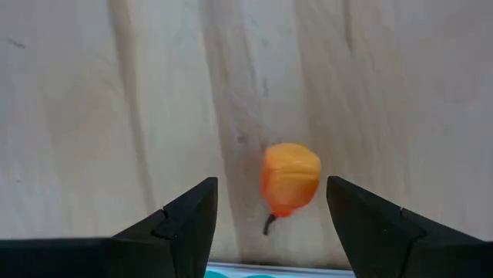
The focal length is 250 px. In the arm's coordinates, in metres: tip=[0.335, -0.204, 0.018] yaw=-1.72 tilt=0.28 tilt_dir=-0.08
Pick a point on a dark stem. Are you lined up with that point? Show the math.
Dark stem: pixel (268, 223)
Where the gripper would land: (271, 184)
Gap right in the picture ~ 0.000 m
Gap up in the picture ~ -0.027 m
Picture right, in the arm's axes = (cos(yaw), sin(yaw)) = (cos(-1.72), sin(-1.72)) = (-0.149, -0.989)
Picture up, in the arm's axes = (-sin(yaw), cos(yaw)) = (0.989, -0.149)
Move = gap right * picture right + gap up * picture up = 0.000 * (-0.149, -0.989) + (-0.027) * (0.989, -0.149) = (-0.027, 0.004) m
Goal = tip + move = (0.335, -0.204) + (-0.027, 0.004) = (0.308, -0.200) m
Distance to move = sqrt((-0.027)**2 + 0.004**2) = 0.027 m
Lined up (within 0.02 m)? 0.027 >= 0.02, so no
